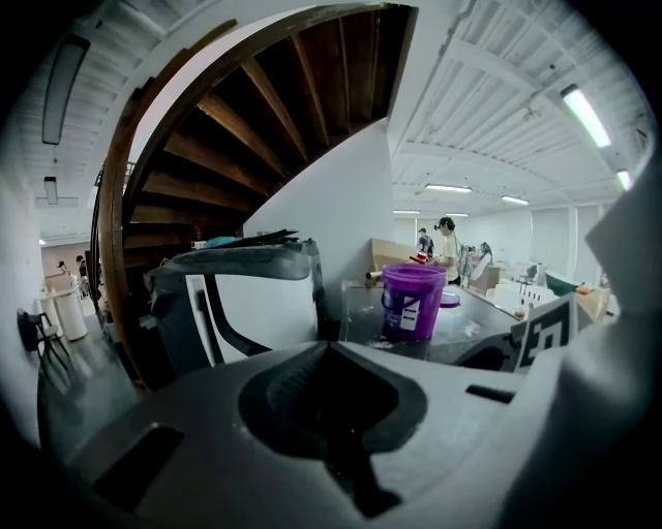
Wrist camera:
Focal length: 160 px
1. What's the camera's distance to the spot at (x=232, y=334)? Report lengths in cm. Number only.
41.3
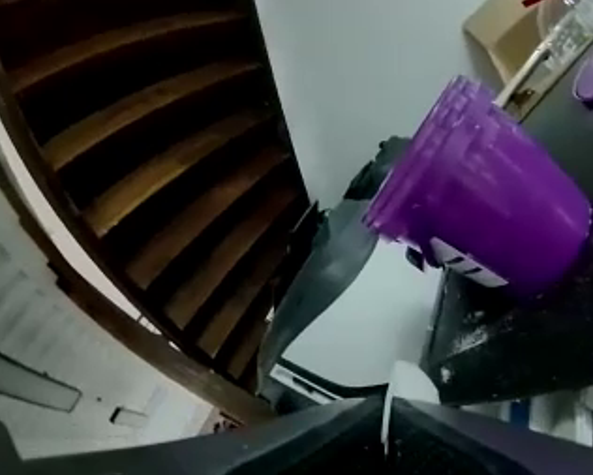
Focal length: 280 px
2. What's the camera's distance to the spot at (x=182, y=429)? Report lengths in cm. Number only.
430.8
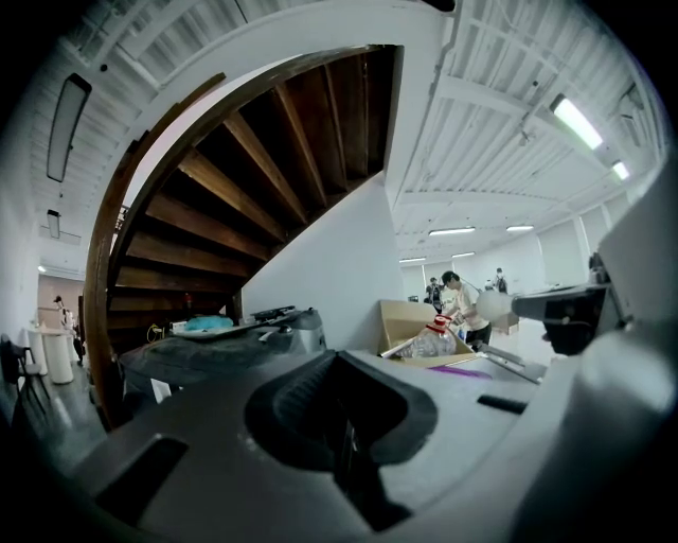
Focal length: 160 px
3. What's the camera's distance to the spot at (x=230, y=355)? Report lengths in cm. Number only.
32.8
